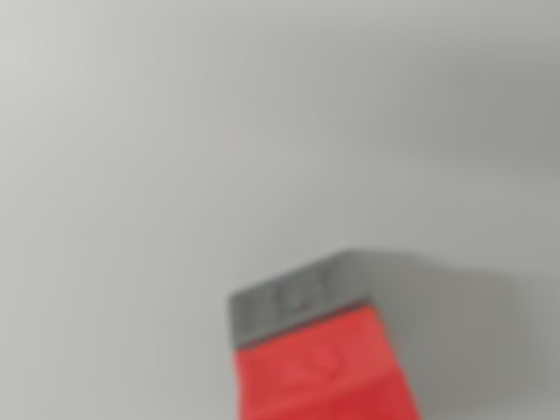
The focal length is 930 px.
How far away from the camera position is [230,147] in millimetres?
375

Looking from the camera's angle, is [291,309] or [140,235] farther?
[140,235]

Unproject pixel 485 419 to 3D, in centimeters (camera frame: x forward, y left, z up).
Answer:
(41.3, -9.0, -9.2)

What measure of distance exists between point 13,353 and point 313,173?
148 mm

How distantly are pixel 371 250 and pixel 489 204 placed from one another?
51 mm

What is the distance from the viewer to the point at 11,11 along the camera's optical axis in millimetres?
357

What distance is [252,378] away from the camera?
1.043 feet

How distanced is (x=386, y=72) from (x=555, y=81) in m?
0.067

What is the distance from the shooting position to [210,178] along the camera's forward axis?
37.8 cm

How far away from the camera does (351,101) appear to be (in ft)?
1.230

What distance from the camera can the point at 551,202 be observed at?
15.38 inches

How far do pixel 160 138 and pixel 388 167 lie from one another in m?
0.093

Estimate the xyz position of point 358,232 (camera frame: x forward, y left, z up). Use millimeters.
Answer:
(388, -33, -9)

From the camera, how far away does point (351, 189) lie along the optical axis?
383 mm

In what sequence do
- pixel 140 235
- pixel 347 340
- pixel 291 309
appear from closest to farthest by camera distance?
pixel 347 340 < pixel 291 309 < pixel 140 235

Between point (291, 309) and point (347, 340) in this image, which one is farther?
point (291, 309)

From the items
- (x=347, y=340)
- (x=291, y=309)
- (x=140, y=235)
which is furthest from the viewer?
(x=140, y=235)

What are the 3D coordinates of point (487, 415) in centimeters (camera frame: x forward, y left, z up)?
(41.2, -9.1, -9.1)

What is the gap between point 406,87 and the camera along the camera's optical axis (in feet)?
1.230

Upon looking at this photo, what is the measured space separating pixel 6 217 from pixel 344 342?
0.495ft

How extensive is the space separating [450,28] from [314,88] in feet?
0.188

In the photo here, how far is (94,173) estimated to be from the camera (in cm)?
37.4
